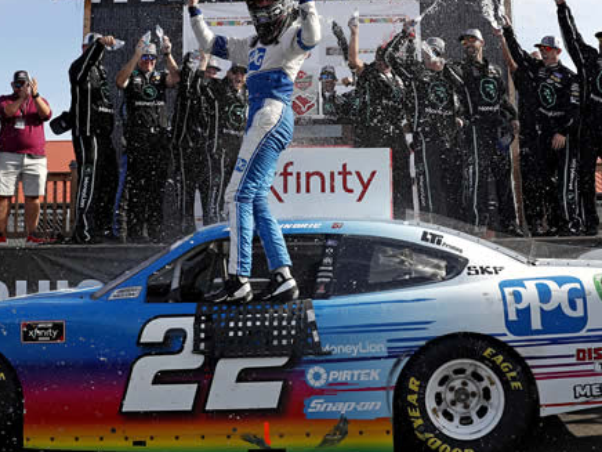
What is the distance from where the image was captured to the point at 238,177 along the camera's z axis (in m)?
3.82

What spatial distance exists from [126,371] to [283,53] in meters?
2.07

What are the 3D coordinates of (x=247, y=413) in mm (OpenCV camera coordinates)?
(-278, 985, 3391)

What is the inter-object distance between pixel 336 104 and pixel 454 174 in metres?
2.07

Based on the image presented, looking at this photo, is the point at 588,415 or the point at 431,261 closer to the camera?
the point at 431,261

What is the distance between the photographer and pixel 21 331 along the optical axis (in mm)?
3527

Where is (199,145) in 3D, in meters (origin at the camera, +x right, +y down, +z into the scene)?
(-1.14, -0.90, 7.19)

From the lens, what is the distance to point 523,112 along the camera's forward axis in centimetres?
697

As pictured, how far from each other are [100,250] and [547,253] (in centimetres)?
395

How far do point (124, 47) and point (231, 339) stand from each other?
6.45m

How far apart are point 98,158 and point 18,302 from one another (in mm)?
3284

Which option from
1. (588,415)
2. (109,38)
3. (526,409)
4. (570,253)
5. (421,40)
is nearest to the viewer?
(526,409)

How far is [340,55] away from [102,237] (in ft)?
13.1

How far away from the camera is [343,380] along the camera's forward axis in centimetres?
334

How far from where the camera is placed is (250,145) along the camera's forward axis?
12.7ft

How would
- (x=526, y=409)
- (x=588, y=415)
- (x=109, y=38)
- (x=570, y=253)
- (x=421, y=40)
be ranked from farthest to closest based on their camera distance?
1. (x=421, y=40)
2. (x=109, y=38)
3. (x=570, y=253)
4. (x=588, y=415)
5. (x=526, y=409)

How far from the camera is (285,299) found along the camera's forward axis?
3.50m

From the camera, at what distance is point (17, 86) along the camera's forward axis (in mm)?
6912

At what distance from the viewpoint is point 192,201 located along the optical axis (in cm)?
709

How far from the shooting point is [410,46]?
327 inches

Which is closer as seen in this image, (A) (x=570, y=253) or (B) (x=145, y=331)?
(B) (x=145, y=331)

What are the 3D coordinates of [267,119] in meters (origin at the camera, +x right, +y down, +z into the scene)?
(-0.20, -0.64, 3.87)

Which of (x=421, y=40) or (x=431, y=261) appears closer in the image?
(x=431, y=261)
